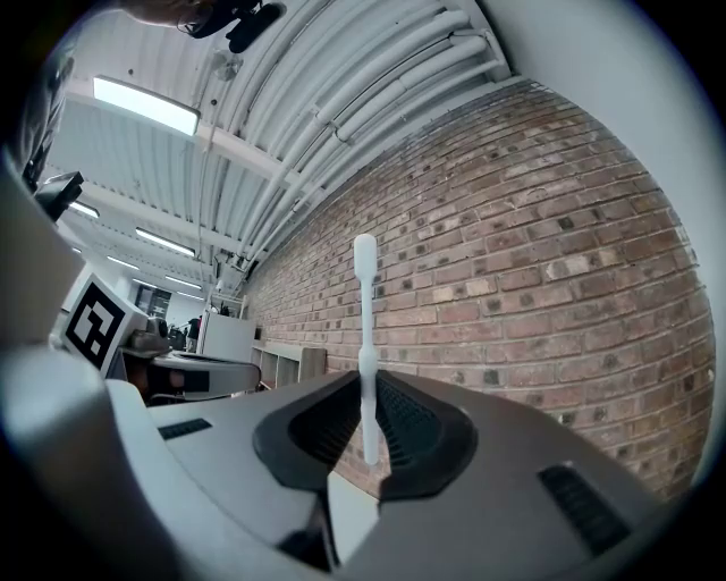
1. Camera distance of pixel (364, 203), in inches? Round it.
Looks like 36 in.
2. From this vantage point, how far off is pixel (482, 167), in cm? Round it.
Roughly 47 cm from the viewpoint.
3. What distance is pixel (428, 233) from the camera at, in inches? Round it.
About 23 in from the camera.
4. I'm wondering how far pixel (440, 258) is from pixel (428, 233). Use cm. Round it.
Close to 12 cm.
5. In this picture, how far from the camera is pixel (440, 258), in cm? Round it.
Depth: 52 cm.
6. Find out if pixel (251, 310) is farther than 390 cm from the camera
No
